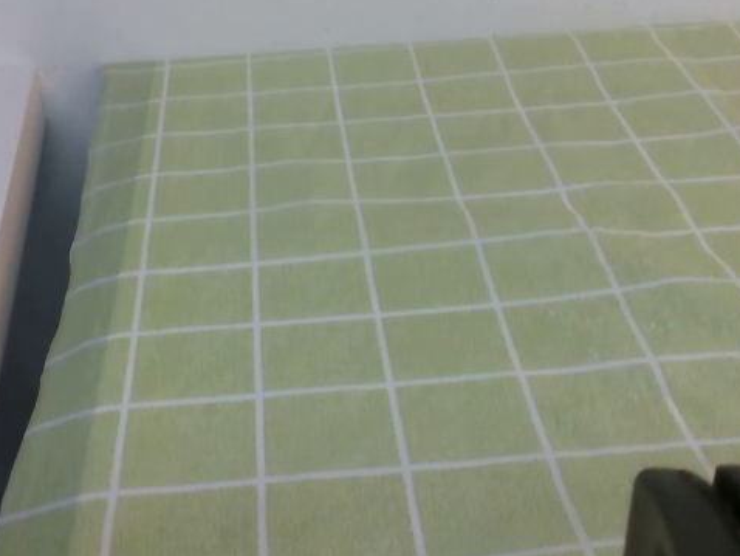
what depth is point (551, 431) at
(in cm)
35.1 cm.

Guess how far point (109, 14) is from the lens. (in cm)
60.0 cm.

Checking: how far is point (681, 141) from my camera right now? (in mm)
525 mm.

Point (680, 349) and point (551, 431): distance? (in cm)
7.4 cm.

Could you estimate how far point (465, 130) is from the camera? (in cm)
54.0 cm.

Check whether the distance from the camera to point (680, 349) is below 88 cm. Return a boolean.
True

